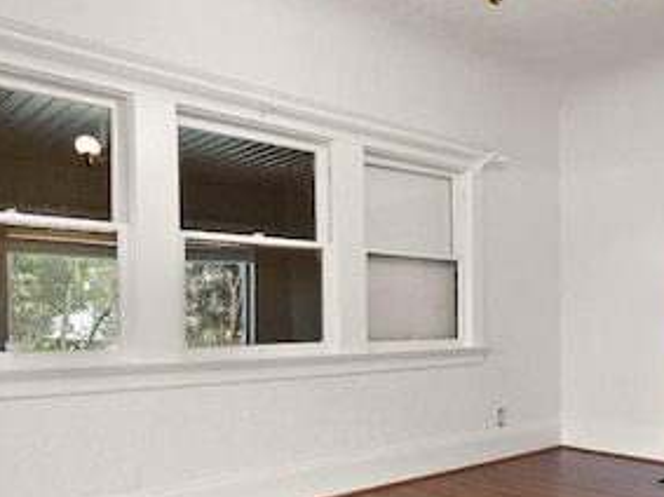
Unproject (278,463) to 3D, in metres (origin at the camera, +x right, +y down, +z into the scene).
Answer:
(-0.29, 1.21, 4.02)

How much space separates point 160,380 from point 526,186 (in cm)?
315

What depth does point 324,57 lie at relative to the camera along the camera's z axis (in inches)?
173

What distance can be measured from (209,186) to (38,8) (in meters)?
1.09

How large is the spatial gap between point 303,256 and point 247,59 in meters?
1.12

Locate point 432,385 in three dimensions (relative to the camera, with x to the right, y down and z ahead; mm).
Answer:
(686, 930, 4744)

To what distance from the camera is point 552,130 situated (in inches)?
223

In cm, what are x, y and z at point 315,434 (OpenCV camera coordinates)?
(-9, 110, 418)

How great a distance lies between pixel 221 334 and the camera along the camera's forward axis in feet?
13.1

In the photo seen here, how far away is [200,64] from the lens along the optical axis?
3.95 meters

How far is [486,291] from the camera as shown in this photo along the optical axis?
202 inches

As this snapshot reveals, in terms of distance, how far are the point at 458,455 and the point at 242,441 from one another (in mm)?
1662

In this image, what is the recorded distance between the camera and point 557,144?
18.7ft

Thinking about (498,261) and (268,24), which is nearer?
(268,24)

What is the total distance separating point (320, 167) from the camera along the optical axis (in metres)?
4.47

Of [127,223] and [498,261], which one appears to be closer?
[127,223]

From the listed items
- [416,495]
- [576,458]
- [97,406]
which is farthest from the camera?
[576,458]

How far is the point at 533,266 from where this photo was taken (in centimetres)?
546

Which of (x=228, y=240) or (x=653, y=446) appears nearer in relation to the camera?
(x=228, y=240)

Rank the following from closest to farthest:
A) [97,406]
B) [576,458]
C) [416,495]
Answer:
[97,406]
[416,495]
[576,458]

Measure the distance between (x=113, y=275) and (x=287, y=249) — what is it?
103 centimetres

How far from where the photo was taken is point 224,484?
3.80 meters

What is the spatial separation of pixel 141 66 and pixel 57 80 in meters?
0.38
